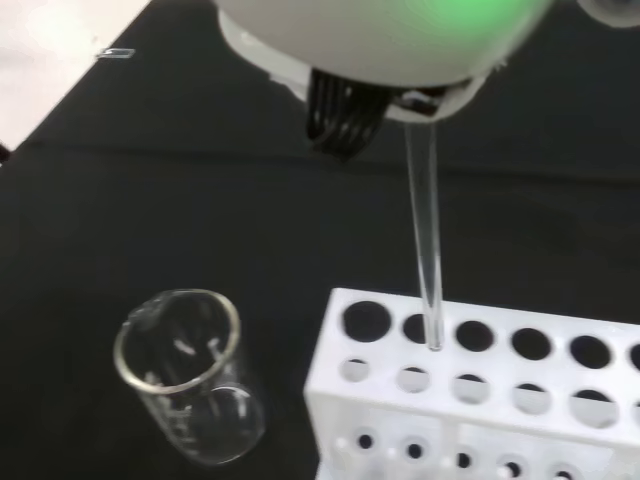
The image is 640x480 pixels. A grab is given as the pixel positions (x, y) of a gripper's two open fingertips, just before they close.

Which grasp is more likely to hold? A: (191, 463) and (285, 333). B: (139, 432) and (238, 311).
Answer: B

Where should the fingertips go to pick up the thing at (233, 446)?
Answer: [[116, 403], [260, 330]]

